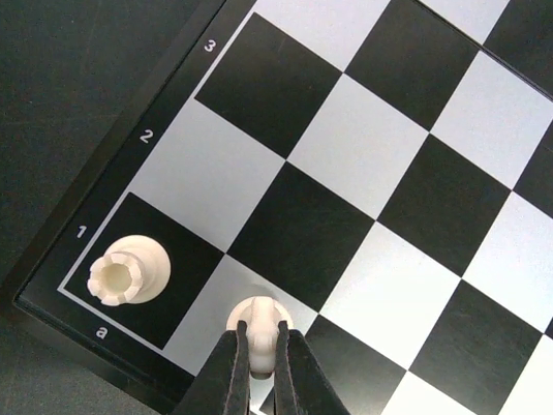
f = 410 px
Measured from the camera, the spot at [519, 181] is 12.7 cm away.
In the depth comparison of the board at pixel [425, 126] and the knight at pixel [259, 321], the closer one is the knight.
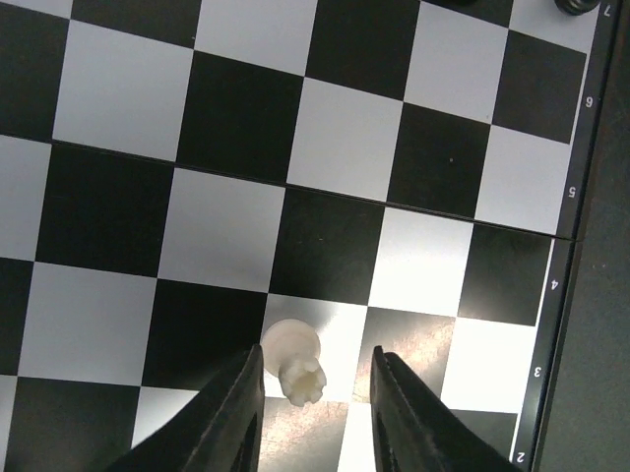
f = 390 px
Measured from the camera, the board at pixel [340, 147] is 11.6 cm away.
